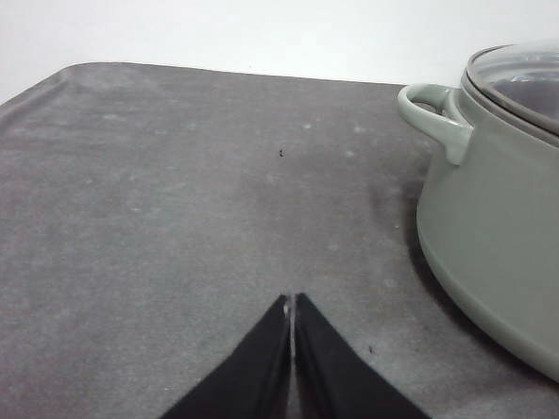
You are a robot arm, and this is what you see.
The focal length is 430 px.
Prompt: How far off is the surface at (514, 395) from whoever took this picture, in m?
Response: 0.235 meters

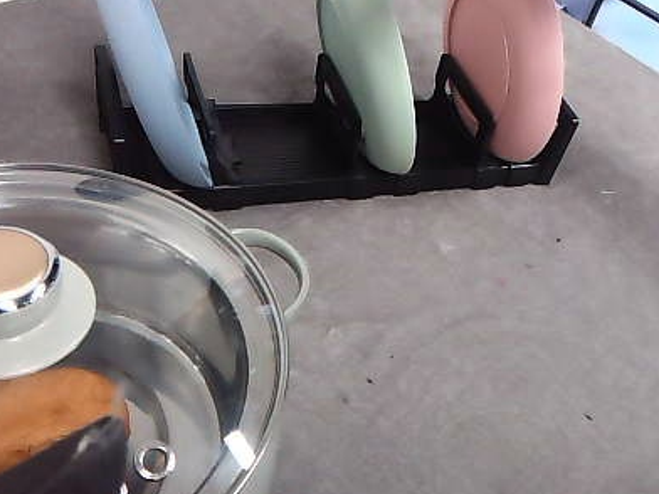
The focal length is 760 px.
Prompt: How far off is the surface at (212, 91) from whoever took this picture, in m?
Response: 0.758 meters

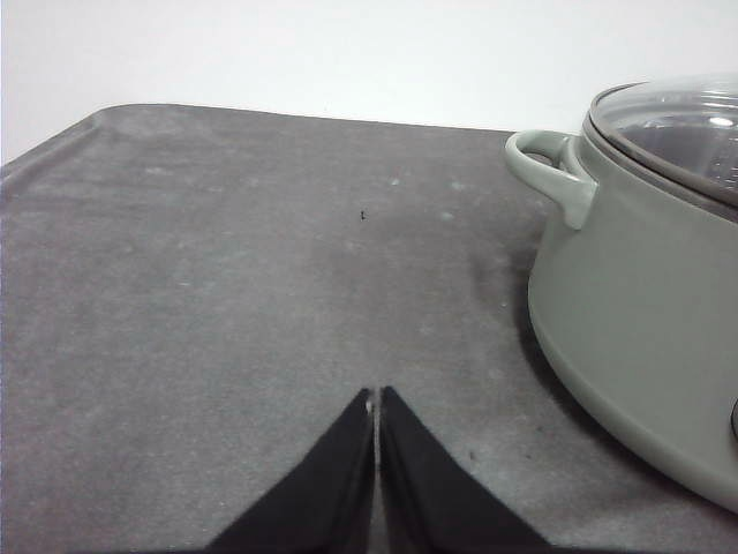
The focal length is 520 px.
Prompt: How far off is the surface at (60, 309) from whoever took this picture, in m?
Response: 0.330 meters

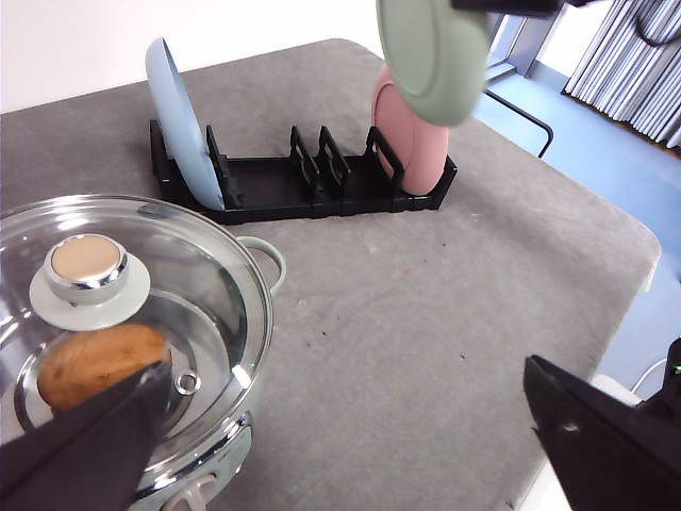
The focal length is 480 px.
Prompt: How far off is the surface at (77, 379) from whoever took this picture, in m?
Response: 0.352 meters

